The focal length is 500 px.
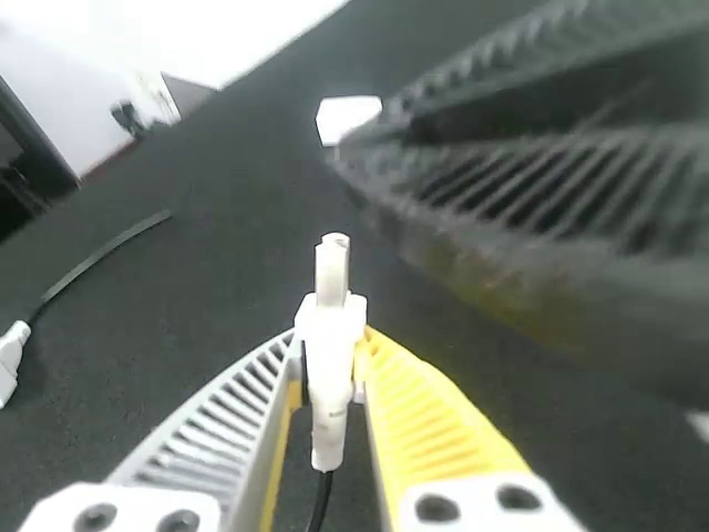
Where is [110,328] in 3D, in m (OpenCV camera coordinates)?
(-0.151, 0.045, 0.328)

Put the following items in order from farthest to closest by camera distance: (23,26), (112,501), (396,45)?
(23,26), (396,45), (112,501)

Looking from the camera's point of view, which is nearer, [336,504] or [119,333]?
[336,504]

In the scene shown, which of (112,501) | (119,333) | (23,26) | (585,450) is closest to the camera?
(112,501)

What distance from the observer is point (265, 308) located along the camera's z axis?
314 mm

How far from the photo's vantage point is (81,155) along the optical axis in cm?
162.1

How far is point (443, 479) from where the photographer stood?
0.081 meters

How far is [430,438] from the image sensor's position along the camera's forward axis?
90 millimetres

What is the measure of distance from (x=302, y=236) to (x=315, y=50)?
0.876 ft

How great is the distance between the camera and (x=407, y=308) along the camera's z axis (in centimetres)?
29.6

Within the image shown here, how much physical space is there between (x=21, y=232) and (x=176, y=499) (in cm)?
42.3

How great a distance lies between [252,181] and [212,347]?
0.153 m

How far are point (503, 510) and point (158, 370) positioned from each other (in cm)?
26.4

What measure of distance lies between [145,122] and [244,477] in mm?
1713

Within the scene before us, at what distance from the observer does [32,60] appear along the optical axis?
139.8 centimetres

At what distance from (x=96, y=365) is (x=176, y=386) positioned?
0.197 feet

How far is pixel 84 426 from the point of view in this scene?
0.283 metres

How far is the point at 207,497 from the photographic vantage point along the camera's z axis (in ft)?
0.239

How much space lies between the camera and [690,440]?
222 millimetres

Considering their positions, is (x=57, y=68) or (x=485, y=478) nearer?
(x=485, y=478)

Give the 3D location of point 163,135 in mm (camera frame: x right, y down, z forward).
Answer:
(-168, -116, 472)

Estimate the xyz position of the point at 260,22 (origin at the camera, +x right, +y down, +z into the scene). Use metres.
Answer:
(-0.162, -0.469, 1.001)

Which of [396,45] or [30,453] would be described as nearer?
[30,453]
